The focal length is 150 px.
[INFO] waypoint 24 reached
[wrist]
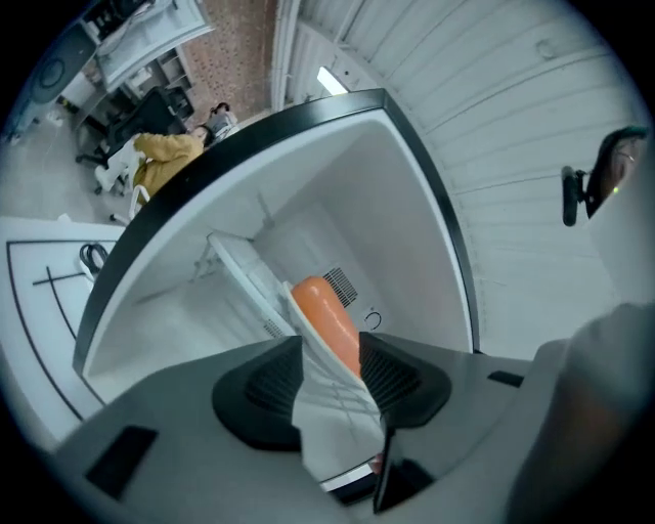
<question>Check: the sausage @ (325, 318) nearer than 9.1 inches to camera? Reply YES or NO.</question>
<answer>YES</answer>
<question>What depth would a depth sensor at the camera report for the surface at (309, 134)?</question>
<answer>3.0 inches</answer>
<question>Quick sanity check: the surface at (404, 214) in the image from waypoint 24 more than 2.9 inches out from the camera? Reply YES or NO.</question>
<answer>YES</answer>
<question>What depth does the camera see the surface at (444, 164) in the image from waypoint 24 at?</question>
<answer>49.5 inches</answer>
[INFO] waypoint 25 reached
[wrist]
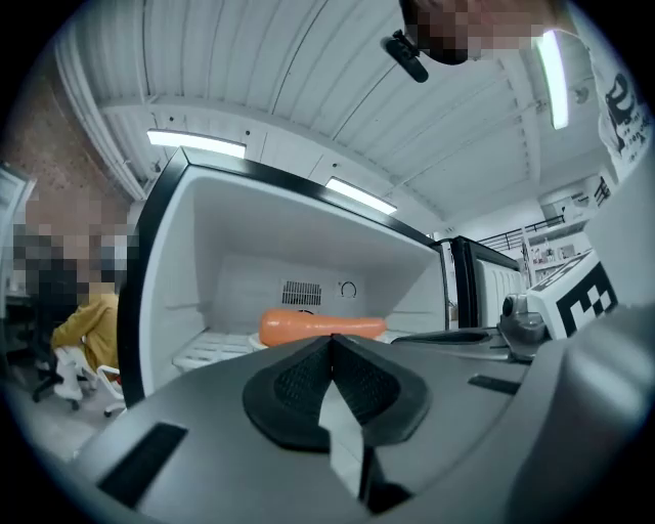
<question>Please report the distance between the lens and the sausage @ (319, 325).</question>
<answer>6.6 inches</answer>
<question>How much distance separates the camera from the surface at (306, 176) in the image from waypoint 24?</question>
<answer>4.9 inches</answer>
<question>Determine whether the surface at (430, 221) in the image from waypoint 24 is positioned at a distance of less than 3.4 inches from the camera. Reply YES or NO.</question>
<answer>NO</answer>
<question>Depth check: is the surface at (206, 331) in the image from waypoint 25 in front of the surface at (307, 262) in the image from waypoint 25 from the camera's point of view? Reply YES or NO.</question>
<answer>YES</answer>
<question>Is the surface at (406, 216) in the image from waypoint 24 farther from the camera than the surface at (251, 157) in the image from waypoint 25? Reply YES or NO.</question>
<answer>NO</answer>
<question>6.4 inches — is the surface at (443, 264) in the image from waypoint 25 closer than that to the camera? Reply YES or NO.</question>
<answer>NO</answer>
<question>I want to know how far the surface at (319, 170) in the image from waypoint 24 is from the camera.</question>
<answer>5.0 inches</answer>
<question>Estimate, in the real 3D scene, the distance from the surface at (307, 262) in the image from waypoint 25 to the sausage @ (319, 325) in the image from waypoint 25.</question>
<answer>6.8 inches</answer>
